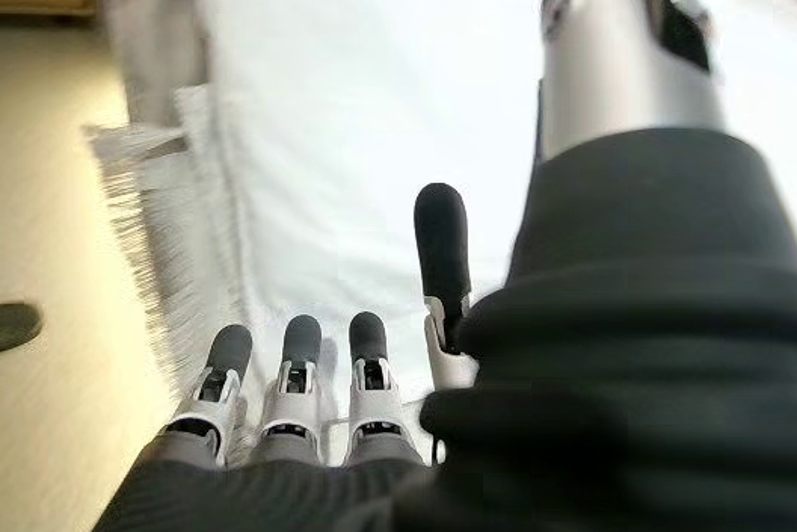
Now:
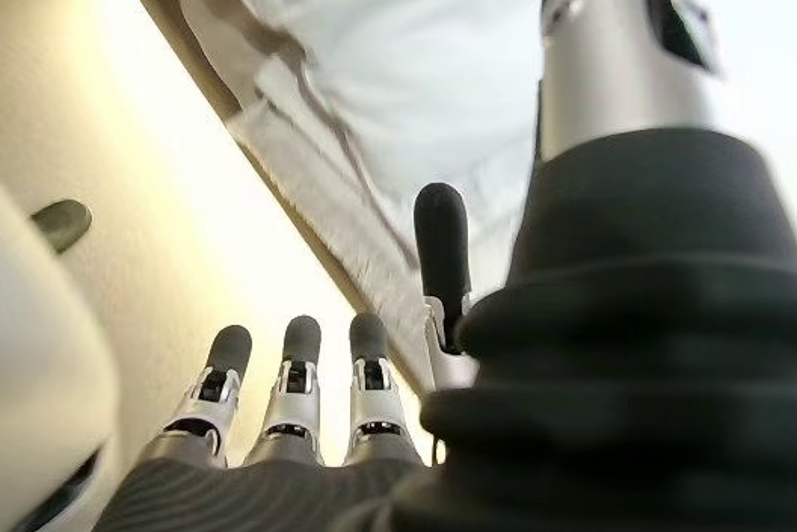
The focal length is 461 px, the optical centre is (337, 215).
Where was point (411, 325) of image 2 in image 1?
out of view
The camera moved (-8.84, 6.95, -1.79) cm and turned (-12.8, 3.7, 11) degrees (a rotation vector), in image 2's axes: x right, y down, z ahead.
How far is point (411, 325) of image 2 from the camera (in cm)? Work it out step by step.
Match in image 1: out of view, so can't triangulate
Depth ≈ 43.9 cm
